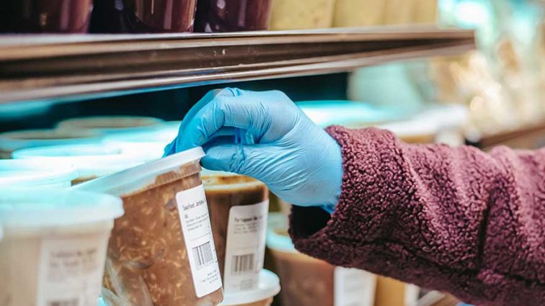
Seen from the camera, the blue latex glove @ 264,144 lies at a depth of 108 cm.
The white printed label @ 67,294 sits 90 cm from the camera.
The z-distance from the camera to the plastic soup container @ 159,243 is 100 cm.
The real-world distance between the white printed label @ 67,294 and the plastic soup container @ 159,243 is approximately 11 cm.
